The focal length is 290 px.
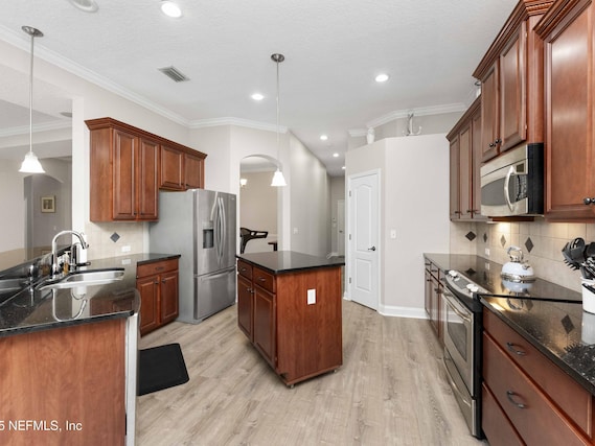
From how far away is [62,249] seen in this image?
2.69 m

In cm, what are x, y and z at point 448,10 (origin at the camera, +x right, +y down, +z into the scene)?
(120, -168, 225)

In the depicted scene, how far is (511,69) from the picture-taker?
5.83 ft

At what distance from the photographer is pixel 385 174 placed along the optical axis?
4.06 metres

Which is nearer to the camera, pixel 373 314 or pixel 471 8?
pixel 471 8

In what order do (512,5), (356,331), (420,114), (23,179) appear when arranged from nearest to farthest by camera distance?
1. (512,5)
2. (356,331)
3. (420,114)
4. (23,179)

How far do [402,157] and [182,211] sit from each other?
122 inches

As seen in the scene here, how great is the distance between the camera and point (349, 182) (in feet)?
15.8

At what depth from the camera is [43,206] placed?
23.1ft

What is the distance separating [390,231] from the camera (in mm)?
4041

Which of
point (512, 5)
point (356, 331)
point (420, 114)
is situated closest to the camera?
point (512, 5)

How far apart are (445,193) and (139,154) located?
13.1 feet

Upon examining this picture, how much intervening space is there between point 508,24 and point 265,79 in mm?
2411

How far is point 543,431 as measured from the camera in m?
1.09

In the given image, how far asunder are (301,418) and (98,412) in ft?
4.07

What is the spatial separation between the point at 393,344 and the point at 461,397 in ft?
3.89

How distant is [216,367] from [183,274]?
1.54m

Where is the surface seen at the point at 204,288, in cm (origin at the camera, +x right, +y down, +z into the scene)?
(-126, 90, 389)

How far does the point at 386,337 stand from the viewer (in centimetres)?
331

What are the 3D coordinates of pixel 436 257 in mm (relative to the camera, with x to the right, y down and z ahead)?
(1733, 430, 3526)

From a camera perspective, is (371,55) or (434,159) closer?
(371,55)

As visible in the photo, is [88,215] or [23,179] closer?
[88,215]

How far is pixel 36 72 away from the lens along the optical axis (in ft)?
9.10
